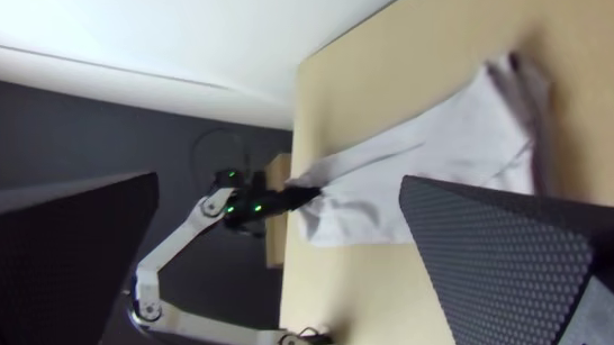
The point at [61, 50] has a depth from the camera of 99.4cm.
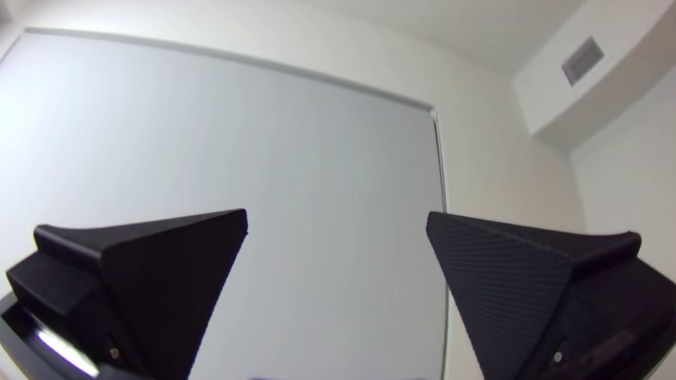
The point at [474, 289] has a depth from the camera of 7.7cm.
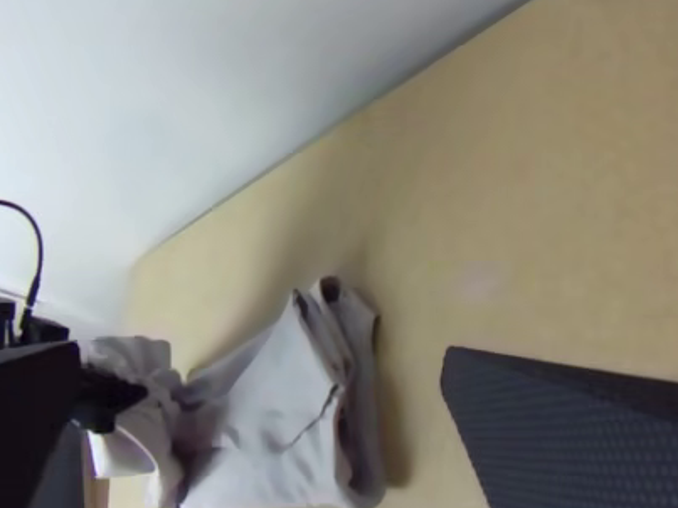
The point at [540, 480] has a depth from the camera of 7.7cm.
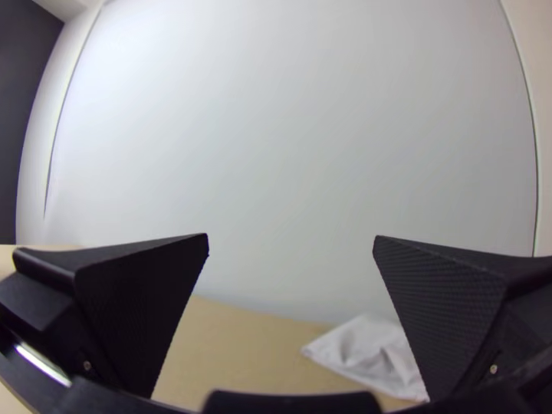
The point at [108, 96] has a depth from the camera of 79.8cm.
